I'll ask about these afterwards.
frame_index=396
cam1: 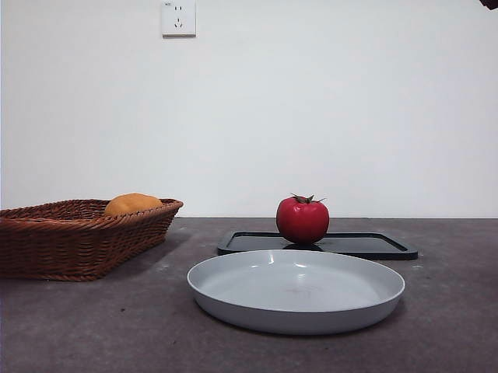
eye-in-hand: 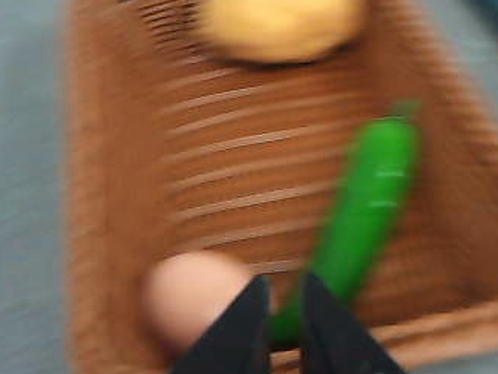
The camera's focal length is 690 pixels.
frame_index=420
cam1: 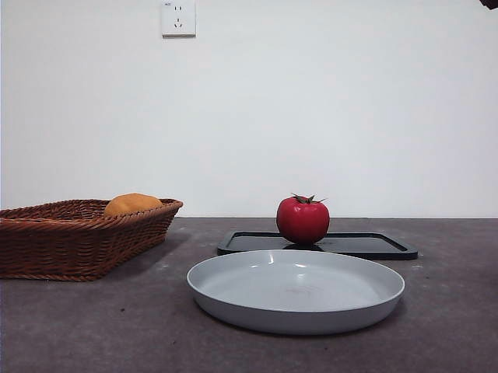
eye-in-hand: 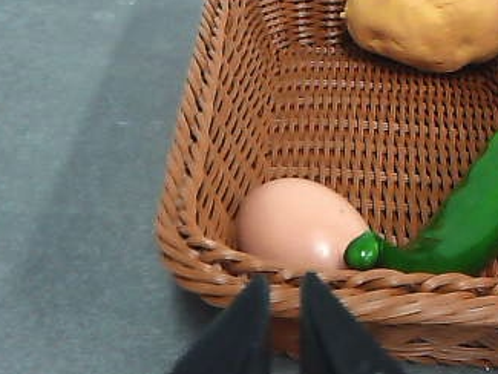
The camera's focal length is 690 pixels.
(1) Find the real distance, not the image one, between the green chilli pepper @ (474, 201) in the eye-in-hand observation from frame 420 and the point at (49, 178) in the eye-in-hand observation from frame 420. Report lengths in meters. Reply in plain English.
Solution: It's about 0.193 metres.
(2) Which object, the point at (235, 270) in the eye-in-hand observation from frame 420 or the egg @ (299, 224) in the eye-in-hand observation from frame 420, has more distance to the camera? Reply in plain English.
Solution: The egg @ (299, 224) in the eye-in-hand observation from frame 420 is further.
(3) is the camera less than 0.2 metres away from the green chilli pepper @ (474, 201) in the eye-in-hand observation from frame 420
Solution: no
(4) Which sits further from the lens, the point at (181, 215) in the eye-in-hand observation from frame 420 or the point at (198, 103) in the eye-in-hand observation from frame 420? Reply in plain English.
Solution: The point at (198, 103) in the eye-in-hand observation from frame 420 is more distant.
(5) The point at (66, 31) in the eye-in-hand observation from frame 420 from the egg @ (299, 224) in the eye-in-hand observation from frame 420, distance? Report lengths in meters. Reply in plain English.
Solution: ~0.278 metres
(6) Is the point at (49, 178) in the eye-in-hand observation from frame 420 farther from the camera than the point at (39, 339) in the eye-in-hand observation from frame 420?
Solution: yes
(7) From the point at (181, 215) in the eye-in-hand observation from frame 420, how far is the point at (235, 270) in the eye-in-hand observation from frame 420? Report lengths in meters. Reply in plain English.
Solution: About 0.028 metres, straight-line.
